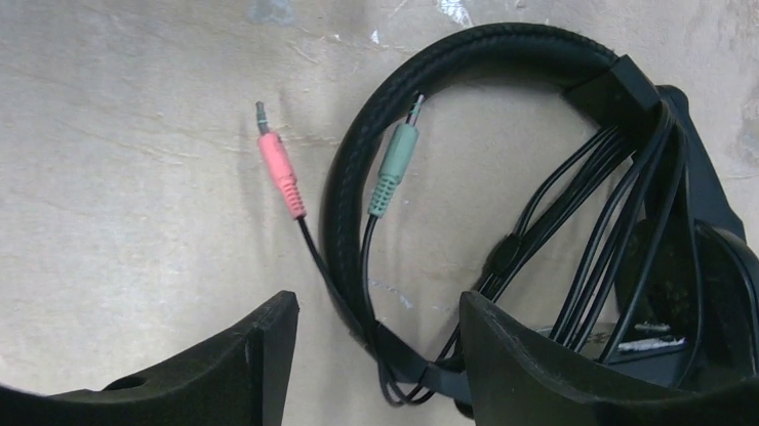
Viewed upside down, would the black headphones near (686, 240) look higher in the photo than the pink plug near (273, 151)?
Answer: yes
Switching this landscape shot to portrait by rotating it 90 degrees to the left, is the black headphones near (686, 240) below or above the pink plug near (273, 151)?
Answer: above
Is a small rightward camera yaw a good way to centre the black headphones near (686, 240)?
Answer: yes
